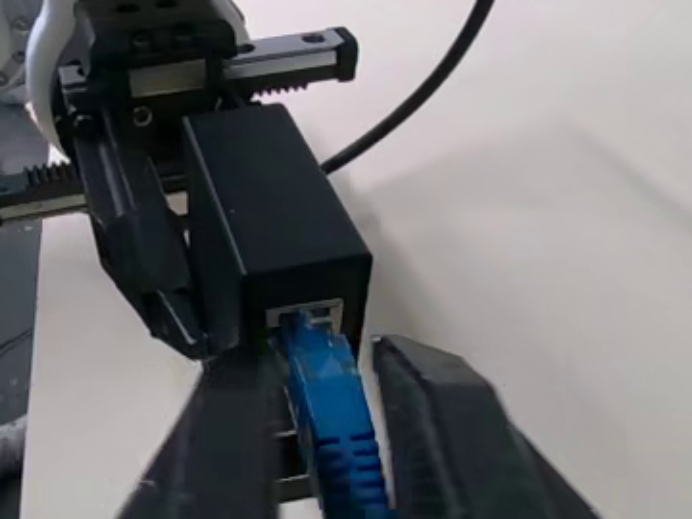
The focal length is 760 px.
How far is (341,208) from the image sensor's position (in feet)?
0.407

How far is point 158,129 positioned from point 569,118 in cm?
21.6

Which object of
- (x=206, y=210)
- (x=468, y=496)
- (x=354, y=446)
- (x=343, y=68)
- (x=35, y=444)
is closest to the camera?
(x=468, y=496)

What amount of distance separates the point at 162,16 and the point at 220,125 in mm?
50

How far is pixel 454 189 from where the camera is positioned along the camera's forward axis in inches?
12.68

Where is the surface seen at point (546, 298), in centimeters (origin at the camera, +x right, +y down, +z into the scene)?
(6.9, 1.4, 27.3)

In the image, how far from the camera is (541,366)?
0.254 metres

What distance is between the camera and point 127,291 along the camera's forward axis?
14.1 centimetres

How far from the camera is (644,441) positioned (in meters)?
0.229

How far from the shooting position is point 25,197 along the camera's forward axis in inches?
7.32

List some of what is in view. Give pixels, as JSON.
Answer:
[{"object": "blue Ethernet cable", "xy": [333, 427]}]

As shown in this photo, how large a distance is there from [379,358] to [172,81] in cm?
10.1

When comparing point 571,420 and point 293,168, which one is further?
point 571,420

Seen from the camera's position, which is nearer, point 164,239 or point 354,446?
point 354,446

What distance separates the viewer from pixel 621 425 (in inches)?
9.22

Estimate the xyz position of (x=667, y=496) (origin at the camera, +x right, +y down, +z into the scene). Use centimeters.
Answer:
(8.8, 6.5, 21.6)

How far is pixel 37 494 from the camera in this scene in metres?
0.263

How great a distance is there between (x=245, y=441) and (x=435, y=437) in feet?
0.058
